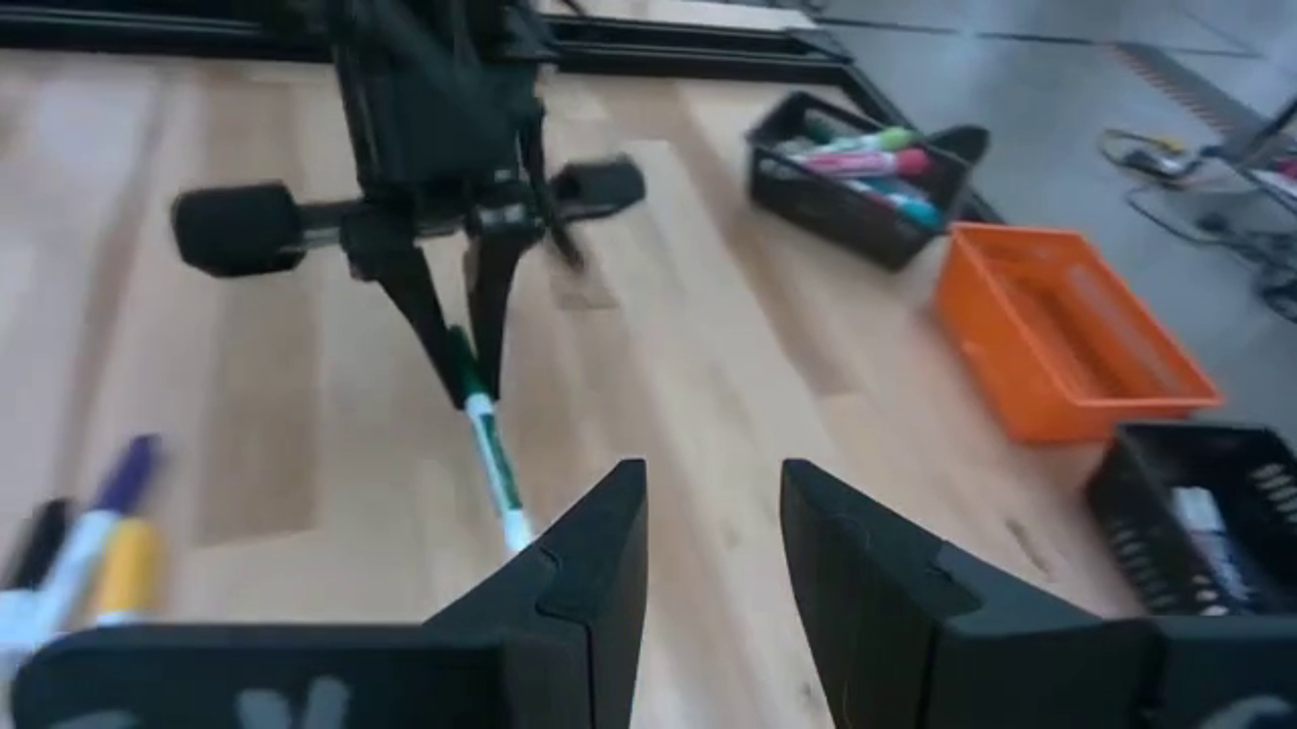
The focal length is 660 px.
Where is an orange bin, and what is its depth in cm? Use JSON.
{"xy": [1079, 363], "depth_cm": 45.0}
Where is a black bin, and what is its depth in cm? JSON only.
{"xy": [1231, 458], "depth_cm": 37.5}
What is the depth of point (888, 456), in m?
0.370
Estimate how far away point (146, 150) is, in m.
0.408
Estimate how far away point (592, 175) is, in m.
0.293
